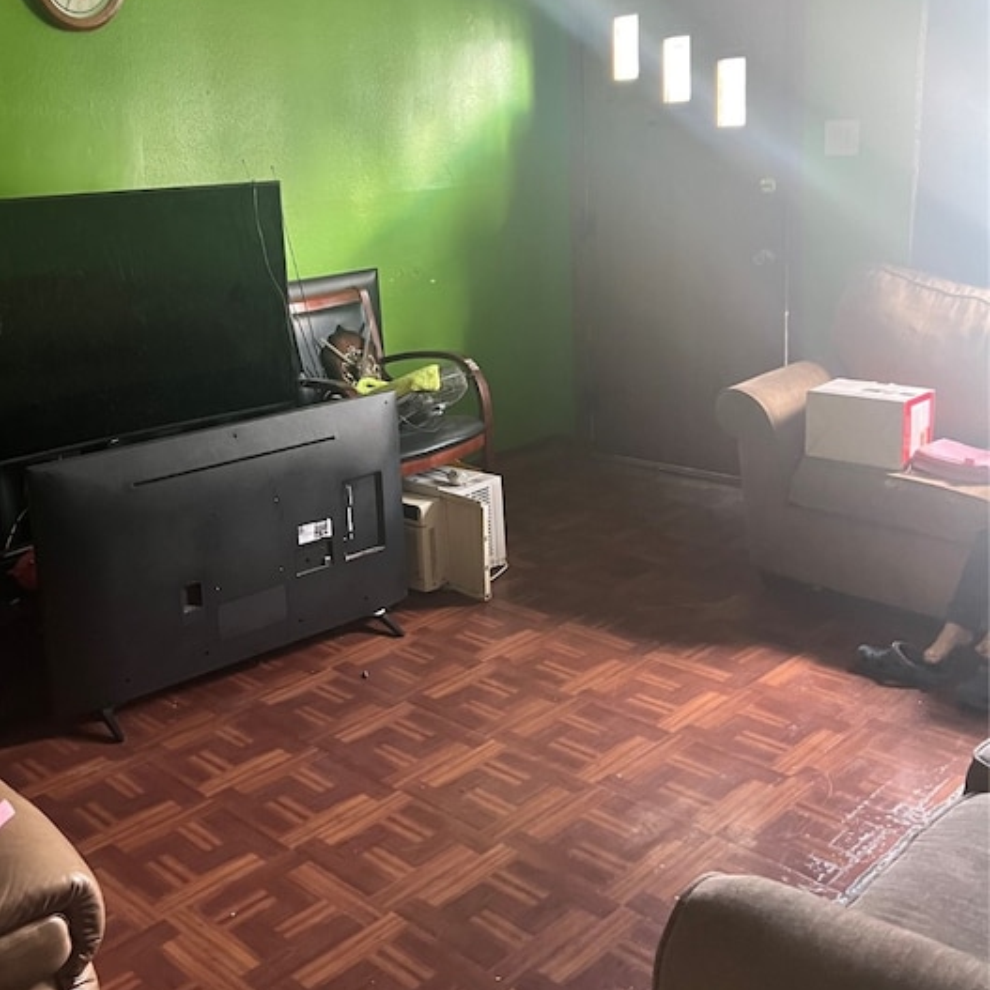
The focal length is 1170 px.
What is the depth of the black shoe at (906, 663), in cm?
294.5
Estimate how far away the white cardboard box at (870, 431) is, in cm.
323.4
